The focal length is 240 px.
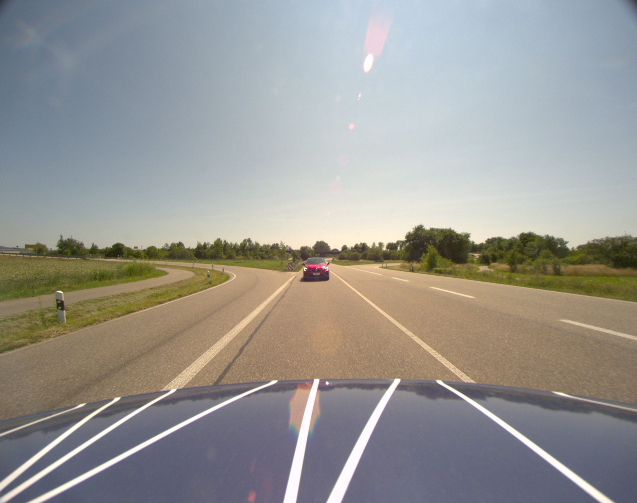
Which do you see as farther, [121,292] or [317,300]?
[121,292]

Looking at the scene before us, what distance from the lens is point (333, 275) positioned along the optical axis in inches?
817

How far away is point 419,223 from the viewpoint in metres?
50.3

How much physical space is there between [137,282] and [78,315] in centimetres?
1114

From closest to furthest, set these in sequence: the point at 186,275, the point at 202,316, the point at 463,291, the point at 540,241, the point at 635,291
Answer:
the point at 202,316
the point at 463,291
the point at 635,291
the point at 186,275
the point at 540,241

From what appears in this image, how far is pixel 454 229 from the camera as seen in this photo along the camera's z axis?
44998 millimetres

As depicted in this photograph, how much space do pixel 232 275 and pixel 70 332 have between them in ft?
67.7

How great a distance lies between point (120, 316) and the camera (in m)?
7.29

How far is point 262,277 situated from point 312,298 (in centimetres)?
1297

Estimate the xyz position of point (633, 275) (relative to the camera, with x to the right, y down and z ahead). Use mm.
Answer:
(39759, 3030, 30290)

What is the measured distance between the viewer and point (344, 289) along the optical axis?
12.0 meters

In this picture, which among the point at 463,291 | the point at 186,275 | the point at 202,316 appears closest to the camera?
the point at 202,316

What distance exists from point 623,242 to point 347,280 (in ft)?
181

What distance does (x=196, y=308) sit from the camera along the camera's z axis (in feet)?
27.9

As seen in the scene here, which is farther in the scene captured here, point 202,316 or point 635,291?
point 635,291

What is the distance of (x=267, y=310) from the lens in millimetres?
7843

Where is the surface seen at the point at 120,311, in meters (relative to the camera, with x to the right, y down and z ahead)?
(-7.12, 2.18, 8.43)

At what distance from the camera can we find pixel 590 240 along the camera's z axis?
44.5 meters

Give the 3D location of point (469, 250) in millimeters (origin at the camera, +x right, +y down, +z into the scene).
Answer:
(29033, -41, 46217)

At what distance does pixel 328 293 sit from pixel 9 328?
9994mm

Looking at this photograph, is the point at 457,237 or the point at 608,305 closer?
the point at 608,305

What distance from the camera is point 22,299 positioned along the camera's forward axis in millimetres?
10242

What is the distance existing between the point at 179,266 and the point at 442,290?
153 feet
